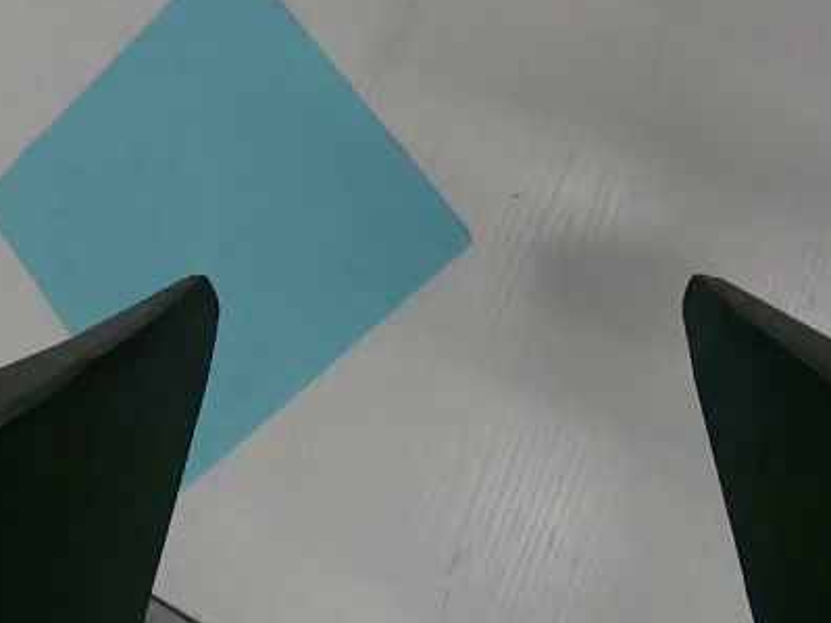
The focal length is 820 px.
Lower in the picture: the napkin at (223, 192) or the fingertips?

the fingertips

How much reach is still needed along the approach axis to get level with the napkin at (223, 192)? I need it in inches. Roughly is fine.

about 7 in

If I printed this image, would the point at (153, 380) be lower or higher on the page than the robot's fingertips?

lower

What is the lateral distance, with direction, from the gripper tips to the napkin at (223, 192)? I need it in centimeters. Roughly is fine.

left 12 cm

